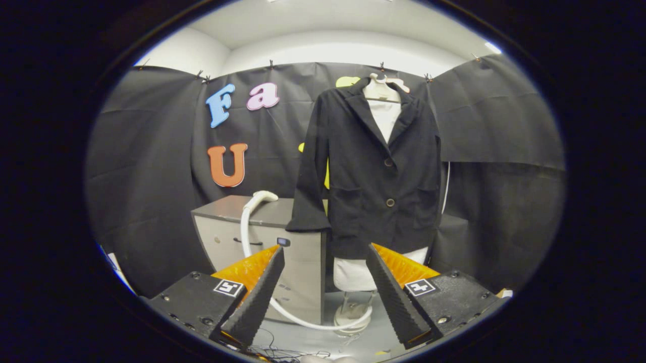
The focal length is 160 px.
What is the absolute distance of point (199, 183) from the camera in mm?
797

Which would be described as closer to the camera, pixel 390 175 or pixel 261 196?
pixel 390 175

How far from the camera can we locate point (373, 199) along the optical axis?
425 millimetres

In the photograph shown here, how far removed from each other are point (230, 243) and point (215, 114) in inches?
35.47

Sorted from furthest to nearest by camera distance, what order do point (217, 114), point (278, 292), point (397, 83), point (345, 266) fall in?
point (397, 83) > point (217, 114) > point (278, 292) > point (345, 266)

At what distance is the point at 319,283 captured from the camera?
50.6cm

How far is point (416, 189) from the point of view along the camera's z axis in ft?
1.404

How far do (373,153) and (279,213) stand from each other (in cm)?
37.3

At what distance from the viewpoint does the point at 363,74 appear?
0.831 meters

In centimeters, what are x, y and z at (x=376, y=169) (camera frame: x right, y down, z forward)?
(13.3, -4.5, 42.6)

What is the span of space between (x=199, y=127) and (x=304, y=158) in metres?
0.883

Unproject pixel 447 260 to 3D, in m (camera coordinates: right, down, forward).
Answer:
(0.813, 0.596, 0.737)

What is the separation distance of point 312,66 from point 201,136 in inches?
35.17

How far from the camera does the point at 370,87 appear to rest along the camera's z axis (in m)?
0.454

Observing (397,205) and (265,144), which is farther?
(265,144)

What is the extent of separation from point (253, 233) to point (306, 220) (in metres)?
0.181

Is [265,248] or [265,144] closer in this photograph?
[265,248]

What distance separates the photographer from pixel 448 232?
80.6 cm

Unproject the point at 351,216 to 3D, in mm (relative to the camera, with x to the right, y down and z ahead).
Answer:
(63, 98, 419)

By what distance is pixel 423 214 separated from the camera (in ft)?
1.394

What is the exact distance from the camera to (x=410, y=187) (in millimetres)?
429

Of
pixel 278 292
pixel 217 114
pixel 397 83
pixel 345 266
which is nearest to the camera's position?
pixel 345 266

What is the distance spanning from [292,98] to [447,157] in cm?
102.5
